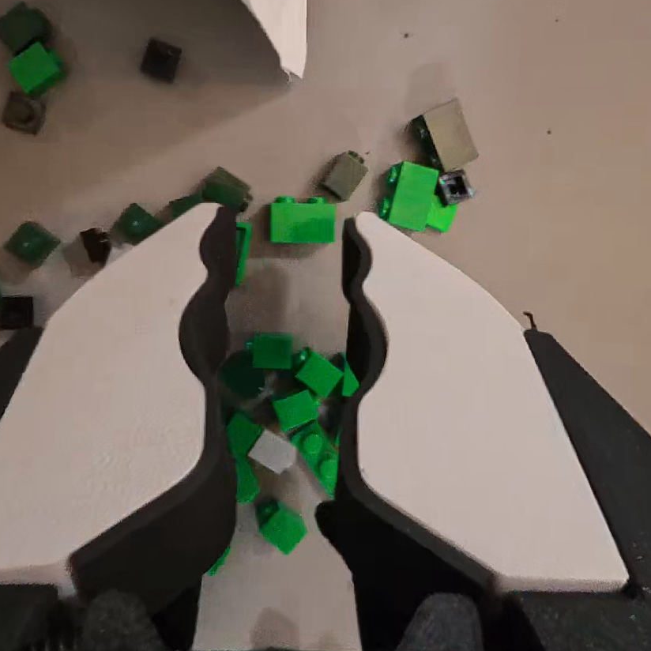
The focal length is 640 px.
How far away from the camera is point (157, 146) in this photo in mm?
153

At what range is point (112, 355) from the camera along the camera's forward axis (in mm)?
87

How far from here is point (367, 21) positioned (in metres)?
0.158

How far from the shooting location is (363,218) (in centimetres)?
12.0

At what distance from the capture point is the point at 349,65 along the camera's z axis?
6.25 inches

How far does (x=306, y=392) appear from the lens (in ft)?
0.532

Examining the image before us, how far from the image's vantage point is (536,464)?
0.254 feet

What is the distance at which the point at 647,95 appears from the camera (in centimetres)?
17.5

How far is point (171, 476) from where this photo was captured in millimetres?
72
